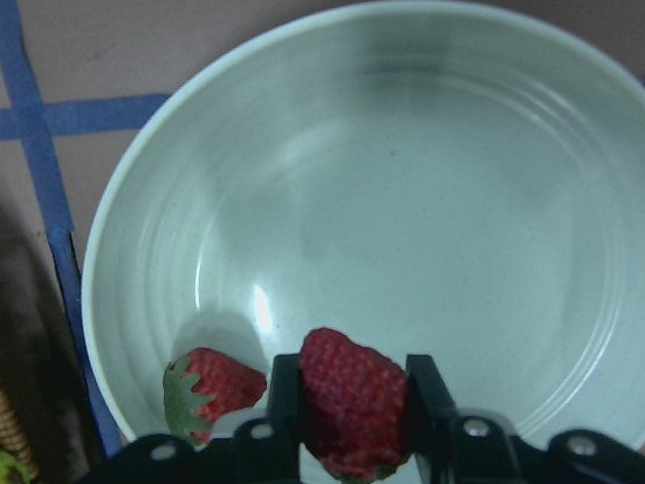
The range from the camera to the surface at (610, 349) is 19 cm.
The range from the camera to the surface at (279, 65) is 15 cm.
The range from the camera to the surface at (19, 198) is 18 cm.
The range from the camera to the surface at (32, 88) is 16 cm.
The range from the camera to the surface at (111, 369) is 17 cm.
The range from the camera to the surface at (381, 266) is 19 cm.
